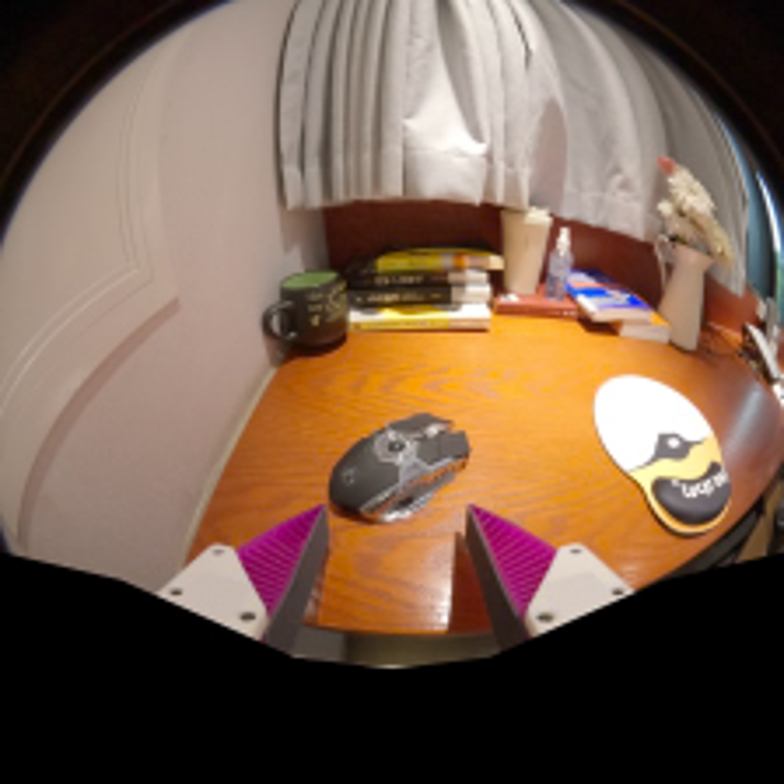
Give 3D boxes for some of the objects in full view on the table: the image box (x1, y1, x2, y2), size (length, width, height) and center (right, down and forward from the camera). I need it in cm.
1. black computer mouse: [329, 413, 469, 522], [11.4, 5.7, 3.7], [0.6, 6.1, 23.6] cm

